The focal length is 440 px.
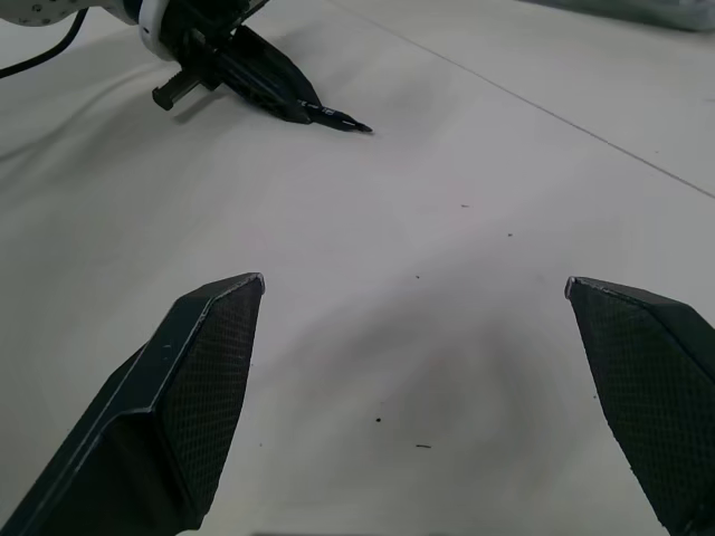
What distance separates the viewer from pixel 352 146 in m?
0.289

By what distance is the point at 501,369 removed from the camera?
174 millimetres

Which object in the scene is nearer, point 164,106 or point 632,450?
point 632,450

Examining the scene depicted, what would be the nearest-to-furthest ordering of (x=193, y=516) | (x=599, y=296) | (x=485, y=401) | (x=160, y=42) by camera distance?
(x=193, y=516), (x=599, y=296), (x=485, y=401), (x=160, y=42)

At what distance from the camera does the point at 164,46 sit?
293mm

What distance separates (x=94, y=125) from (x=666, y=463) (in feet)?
1.214

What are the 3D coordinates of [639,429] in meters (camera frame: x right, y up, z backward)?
(0.050, -0.028, -0.076)

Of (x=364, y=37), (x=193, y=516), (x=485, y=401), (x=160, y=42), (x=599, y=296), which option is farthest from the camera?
(x=364, y=37)

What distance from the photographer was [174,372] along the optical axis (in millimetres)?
62

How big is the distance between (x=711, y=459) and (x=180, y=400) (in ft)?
0.247

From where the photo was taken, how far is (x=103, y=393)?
61 mm

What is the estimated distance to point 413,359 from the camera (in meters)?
0.185

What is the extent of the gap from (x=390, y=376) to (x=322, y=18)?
0.378 meters

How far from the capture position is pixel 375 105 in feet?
1.047

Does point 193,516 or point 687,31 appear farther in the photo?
point 687,31

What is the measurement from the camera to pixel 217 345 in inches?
2.96

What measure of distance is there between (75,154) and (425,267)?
9.97 inches

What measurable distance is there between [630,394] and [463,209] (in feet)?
0.584

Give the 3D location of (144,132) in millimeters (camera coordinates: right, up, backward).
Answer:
(-146, 96, -310)

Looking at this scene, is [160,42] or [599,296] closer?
[599,296]

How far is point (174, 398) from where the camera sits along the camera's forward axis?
0.062 m

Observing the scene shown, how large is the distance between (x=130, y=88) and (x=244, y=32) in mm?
111

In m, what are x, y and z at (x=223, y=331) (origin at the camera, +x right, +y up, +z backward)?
(-0.023, -0.011, -0.079)
